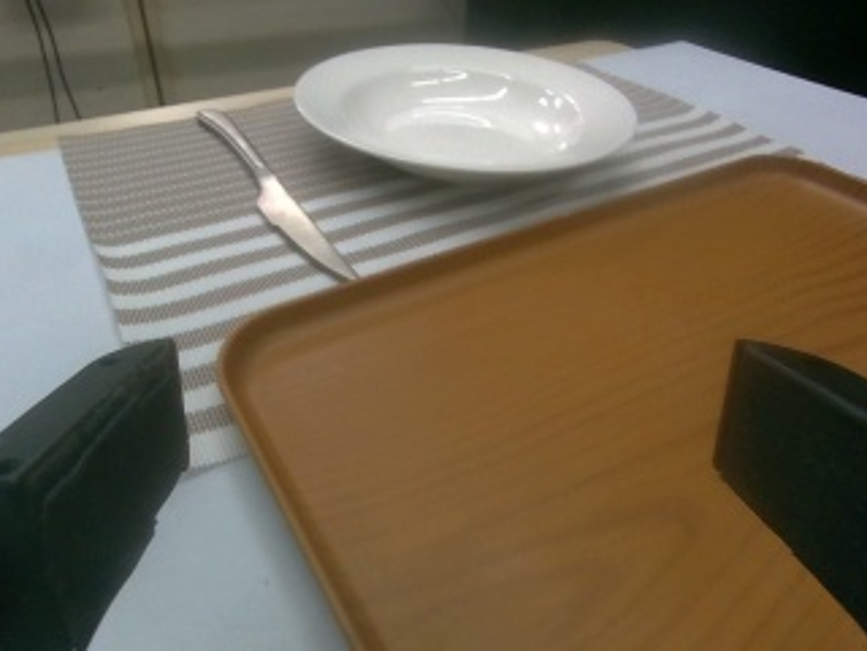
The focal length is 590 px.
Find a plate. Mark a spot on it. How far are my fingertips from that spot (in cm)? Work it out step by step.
Where the fingertips would meet: pixel (440, 364), depth ≈ 11.4 cm
Plate: pixel (467, 104), depth ≈ 42.3 cm
Forward = object depth - fingertip depth = 42.3 - 11.4 = 30.9 cm
Right of the fingertips ≈ 4.6 cm
Down from the fingertips ≈ -16.7 cm
Distance = sqrt(forward^2 + right^2 + down^2) = sqrt(30.9^2 + 4.6^2 + (-16.7)^2) = 35.4 cm
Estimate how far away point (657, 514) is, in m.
0.18
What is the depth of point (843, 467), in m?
0.07
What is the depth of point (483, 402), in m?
0.21
